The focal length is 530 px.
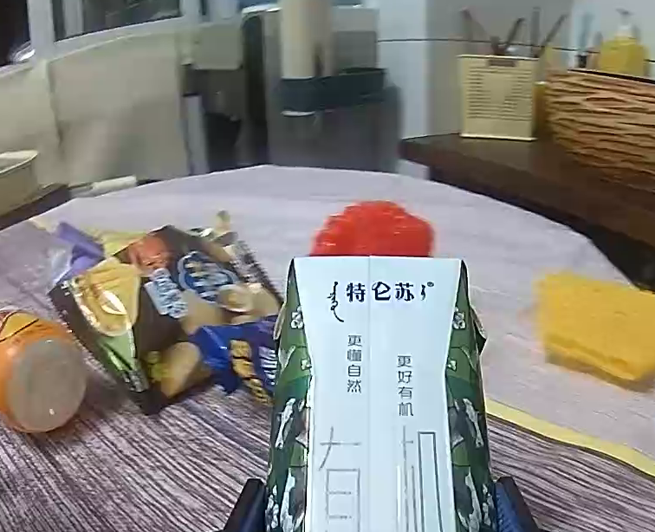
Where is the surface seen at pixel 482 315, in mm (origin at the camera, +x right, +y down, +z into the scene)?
(98, 30, 329)

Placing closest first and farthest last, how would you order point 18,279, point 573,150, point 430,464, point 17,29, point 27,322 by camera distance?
point 430,464
point 27,322
point 18,279
point 573,150
point 17,29

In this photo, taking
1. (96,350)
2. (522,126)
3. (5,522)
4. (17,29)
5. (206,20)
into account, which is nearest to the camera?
(5,522)

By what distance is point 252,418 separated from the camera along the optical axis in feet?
0.846

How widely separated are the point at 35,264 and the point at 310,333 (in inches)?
18.82

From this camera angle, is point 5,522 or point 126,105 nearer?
point 5,522

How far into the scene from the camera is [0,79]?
976 millimetres

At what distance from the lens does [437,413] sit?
106 mm

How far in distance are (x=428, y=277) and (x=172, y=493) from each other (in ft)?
0.520

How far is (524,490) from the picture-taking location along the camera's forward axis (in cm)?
19.8

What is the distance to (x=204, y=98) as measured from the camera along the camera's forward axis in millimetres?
1148

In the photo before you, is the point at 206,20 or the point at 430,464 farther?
the point at 206,20

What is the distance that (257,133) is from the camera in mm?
992

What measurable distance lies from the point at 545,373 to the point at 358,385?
0.197 meters

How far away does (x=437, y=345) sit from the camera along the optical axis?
0.384ft

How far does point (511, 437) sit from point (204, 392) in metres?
0.163

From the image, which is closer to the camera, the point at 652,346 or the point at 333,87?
the point at 652,346

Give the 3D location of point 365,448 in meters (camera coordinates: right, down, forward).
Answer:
(0.007, 0.036, 0.101)

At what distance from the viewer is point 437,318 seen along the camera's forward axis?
122 millimetres

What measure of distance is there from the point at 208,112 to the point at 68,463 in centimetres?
104.8

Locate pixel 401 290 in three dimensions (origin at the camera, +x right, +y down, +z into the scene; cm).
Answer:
(1.8, 0.6, 12.6)

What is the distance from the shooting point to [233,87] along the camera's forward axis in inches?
39.00

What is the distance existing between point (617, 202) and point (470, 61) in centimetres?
44.1
